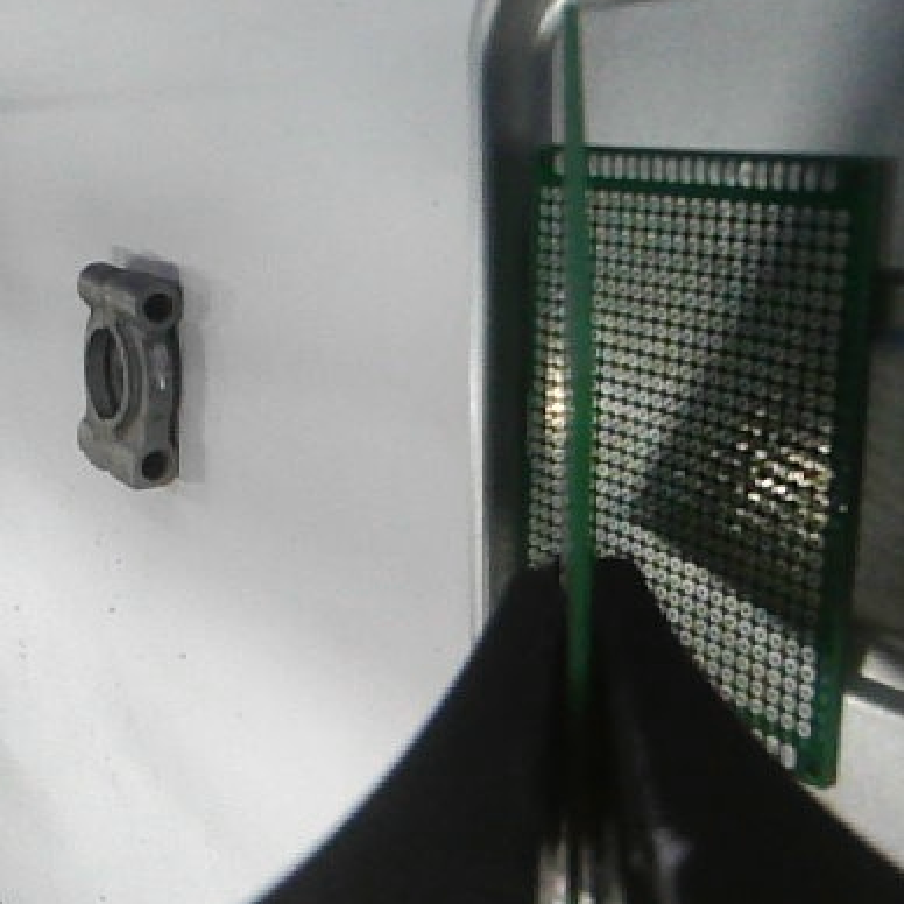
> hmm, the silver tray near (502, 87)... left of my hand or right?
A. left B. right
A
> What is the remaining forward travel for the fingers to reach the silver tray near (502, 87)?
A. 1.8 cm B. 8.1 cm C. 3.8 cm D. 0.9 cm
B
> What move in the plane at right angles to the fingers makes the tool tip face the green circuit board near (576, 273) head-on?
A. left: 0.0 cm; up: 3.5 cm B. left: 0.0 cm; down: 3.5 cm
A
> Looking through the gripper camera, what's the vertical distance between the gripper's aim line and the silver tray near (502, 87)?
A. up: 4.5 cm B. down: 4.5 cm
A
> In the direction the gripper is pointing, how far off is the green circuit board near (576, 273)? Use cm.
1.9 cm
